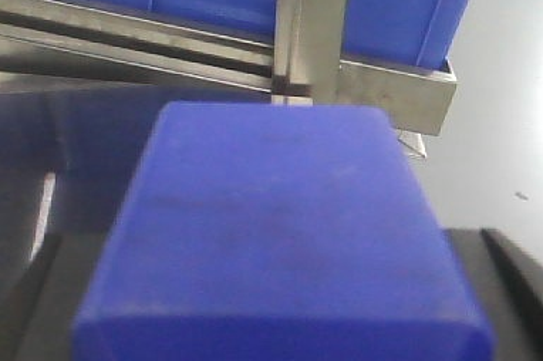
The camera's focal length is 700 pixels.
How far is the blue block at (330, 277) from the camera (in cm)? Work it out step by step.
Actual size ≈ 4.0 cm
Edges: (93, 277), (462, 277)
Apparent size = 462 - 93 = 369 px
Distance from the camera = focal length * actual size / apparent size = 700 * 4.0 / 369 = 7.6 cm
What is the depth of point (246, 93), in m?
0.691
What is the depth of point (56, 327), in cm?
8.6
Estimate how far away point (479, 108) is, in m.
2.188
